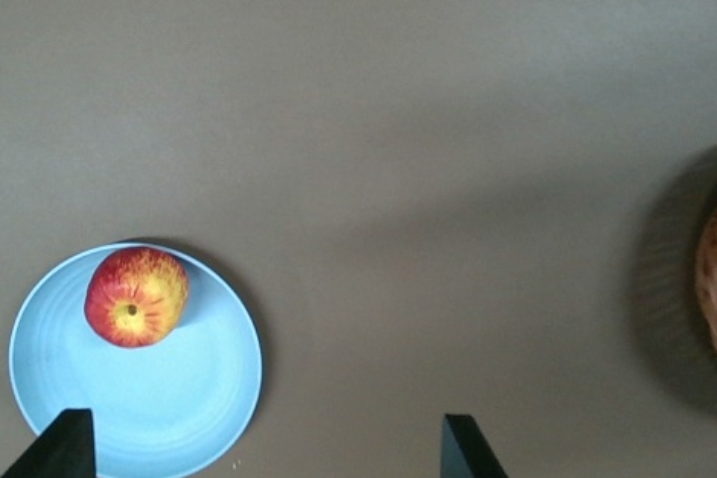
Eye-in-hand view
To fit around the apple at (137,294), the fingers should spread 6.7 centimetres.
Along the camera's viewing axis, the apple at (137,294) is 40.4 centimetres out.
Straight-line distance, the light blue plate at (171,402) to the apple at (137,294): 12.9 centimetres.
